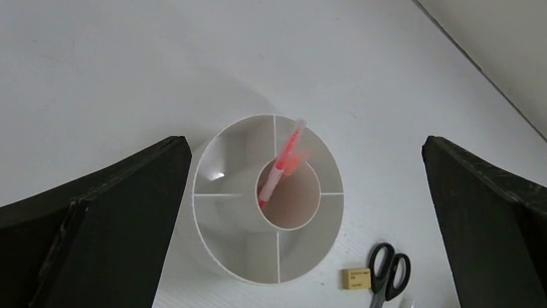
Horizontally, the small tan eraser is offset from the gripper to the right.
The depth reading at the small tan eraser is four hundred sixty-one millimetres.
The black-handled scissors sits four hundred eighty-seven millimetres from the camera.
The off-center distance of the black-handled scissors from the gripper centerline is eighty-five millimetres to the right.
